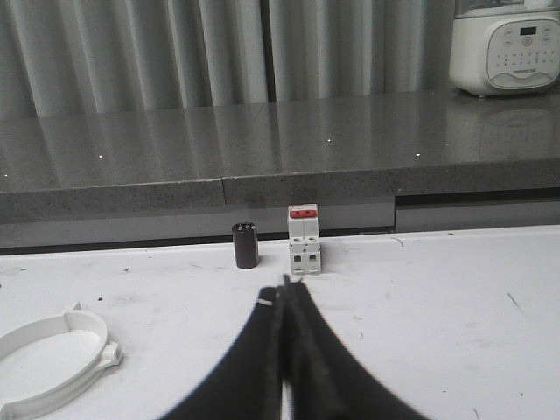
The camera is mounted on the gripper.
The spot at [283, 344] sits 8.5 cm from the camera.
Relative to the camera, the spot at [283, 88] sits at a depth of 120.7 cm.
The camera sees the spot at [13, 346] at a depth of 42.8 cm.
Looking through the camera, the spot at [416, 32] is about 113.9 cm away.
Relative to the camera, the spot at [432, 381] sits at a depth of 34.5 cm.
The direct distance between the spot at [334, 325] and the spot at [13, 346] works out to 31.7 cm.
Measured from the camera, the closer of the spot at [538, 395] and the spot at [334, 325] is the spot at [538, 395].
The direct distance between the spot at [283, 344] and the spot at [416, 32] works out to 120.9 cm.
